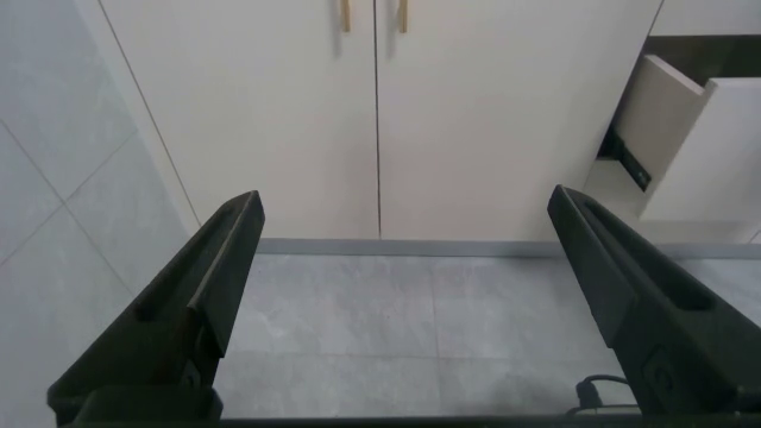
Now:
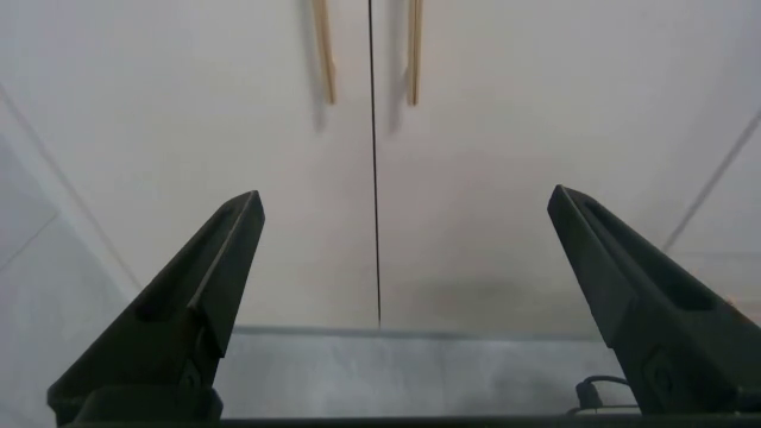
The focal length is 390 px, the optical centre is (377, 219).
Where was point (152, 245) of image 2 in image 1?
[208, 154]
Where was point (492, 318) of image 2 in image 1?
[470, 226]
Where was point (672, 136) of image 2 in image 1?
[584, 58]
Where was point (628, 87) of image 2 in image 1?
[548, 20]
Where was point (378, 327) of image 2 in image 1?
[379, 237]
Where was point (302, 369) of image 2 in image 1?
[316, 278]
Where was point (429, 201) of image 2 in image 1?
[416, 113]
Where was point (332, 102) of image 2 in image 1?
[347, 30]
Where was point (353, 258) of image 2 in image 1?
[360, 166]
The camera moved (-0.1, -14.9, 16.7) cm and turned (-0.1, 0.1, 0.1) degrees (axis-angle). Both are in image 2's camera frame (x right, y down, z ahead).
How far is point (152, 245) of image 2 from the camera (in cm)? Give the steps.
In image 1: (208, 154)
Lens distortion: small
With the camera's turn undone = (208, 154) rotated by (0.1, -0.1, -0.1) degrees = (207, 154)
Disparity in y = 154 - 245 = -91 px
Pixels from centre = 154 - 219 = -65 px
Depth = (focal length * move down - pixels from centre * move ahead) / disparity = (390 * (-14.9) - (-65) * 16.7) / (-91) = (-5811 - (-1085.5)) / (-91) = -4725.5 / (-91) = 51.9 cm
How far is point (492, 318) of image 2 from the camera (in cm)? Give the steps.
In image 1: (470, 226)
Lens distortion: small
With the camera's turn undone = (470, 226) rotated by (0.1, -0.1, -0.1) degrees = (469, 225)
Disparity in y = 225 - 318 = -93 px
Pixels from centre = 225 - 219 = 6 px
Depth = (focal length * move down - pixels from centre * move ahead) / disparity = (390 * (-14.9) - 6 * 16.7) / (-93) = (-5811 - 100.2) / (-93) = -5911.2 / (-93) = 63.6 cm
